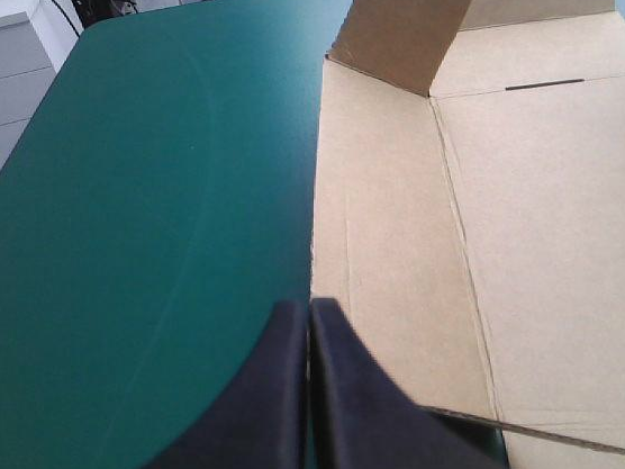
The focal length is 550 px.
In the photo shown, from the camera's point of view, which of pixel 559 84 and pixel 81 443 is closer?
pixel 81 443

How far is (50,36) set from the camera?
1525 mm

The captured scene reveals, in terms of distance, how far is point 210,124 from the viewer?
49.6cm

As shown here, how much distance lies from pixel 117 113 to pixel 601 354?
455 millimetres

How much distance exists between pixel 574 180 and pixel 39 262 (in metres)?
0.367

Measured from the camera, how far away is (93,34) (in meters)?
0.689

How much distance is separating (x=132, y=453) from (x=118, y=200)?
21.0cm

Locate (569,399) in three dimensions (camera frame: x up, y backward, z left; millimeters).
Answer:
(-74, -263, -116)

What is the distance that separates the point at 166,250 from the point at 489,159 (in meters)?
0.227

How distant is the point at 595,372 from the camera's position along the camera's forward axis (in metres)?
0.272

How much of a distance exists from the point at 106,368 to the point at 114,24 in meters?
0.528

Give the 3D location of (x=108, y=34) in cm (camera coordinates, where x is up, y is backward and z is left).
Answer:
(25.1, -68.1, 25.6)

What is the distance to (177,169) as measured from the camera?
45.6 centimetres

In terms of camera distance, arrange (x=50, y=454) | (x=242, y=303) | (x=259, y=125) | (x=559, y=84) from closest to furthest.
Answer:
(x=50, y=454) → (x=242, y=303) → (x=559, y=84) → (x=259, y=125)

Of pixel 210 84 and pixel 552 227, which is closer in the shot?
pixel 552 227

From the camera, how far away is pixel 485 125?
38.5cm

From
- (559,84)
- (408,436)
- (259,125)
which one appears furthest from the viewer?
(259,125)

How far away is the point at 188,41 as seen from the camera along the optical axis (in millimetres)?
628

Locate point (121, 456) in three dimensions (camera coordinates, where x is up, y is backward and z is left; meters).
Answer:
(-0.112, -0.292, 0.097)

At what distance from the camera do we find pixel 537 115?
1.289ft

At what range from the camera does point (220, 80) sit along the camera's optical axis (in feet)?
1.805

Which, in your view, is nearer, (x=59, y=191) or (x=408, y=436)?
(x=408, y=436)

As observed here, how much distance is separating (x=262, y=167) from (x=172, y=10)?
381mm
